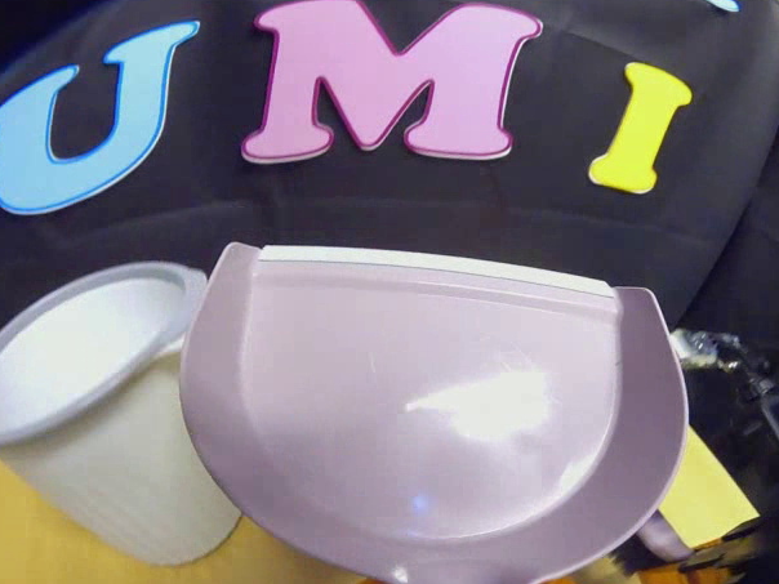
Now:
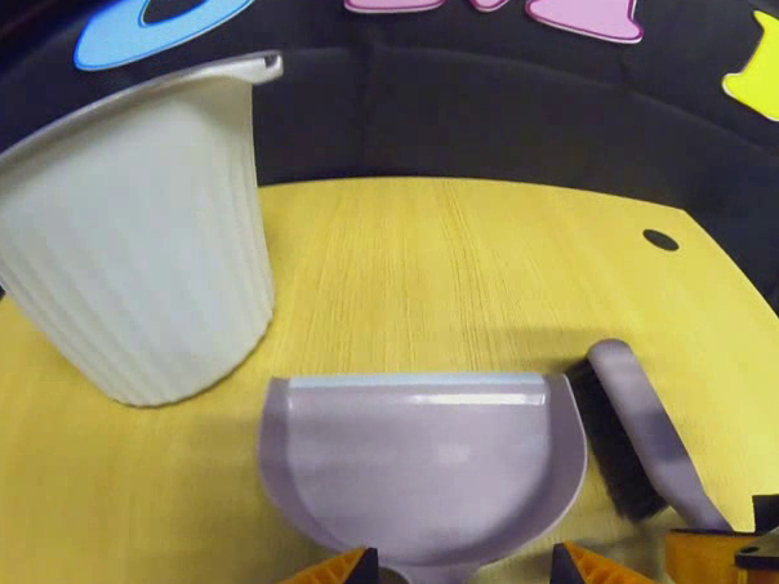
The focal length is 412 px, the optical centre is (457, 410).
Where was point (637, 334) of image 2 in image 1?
hidden
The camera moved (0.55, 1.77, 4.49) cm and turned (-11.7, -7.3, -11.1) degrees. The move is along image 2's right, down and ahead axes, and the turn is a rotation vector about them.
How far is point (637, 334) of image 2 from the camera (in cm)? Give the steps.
In image 1: hidden, so can't triangulate
Estimated depth ≈ 30.3 cm
